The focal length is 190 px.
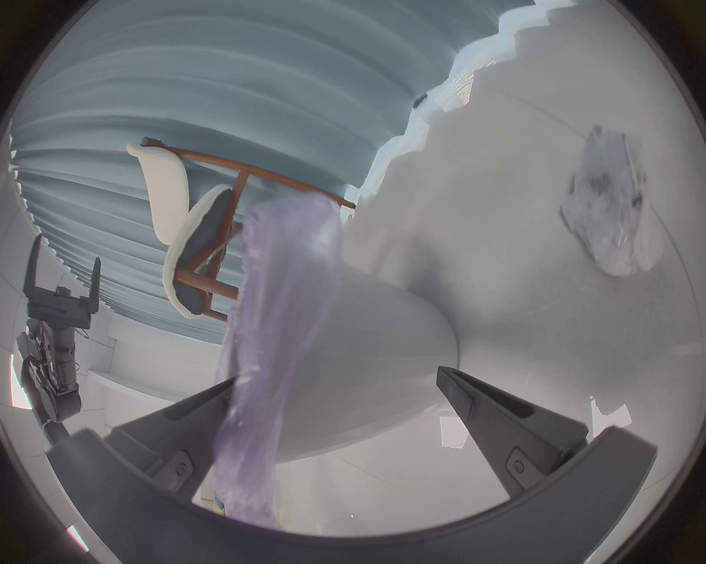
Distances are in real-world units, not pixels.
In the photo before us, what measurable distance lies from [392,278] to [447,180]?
0.215 meters

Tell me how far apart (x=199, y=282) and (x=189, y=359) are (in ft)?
11.501

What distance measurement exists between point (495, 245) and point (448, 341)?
0.136 metres

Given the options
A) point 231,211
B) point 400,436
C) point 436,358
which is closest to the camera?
point 436,358

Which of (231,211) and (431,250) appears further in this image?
(231,211)

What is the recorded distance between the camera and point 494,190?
21.3cm

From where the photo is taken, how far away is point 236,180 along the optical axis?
0.482 m

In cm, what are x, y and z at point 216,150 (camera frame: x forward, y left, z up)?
(44.5, 43.2, 42.0)

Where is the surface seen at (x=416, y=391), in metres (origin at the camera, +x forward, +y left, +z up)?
(0.160, -0.061, -0.104)

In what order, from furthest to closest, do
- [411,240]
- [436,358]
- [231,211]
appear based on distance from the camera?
[231,211] > [411,240] > [436,358]

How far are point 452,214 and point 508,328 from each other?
0.193m

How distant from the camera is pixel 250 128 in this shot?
0.390 metres

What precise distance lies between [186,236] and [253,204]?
17.52 inches

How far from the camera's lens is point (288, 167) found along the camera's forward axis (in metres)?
0.544

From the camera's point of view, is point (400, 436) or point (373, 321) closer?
point (373, 321)

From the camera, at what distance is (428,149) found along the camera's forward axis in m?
0.358

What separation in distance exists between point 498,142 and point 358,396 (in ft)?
1.268

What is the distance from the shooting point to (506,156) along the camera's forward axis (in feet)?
0.643

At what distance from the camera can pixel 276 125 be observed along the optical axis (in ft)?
1.352

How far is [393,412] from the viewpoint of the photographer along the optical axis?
0.482ft

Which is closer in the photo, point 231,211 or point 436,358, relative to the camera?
point 436,358

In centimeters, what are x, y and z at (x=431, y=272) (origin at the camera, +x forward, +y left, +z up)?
(29.2, -12.8, 1.6)

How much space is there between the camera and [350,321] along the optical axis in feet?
0.451
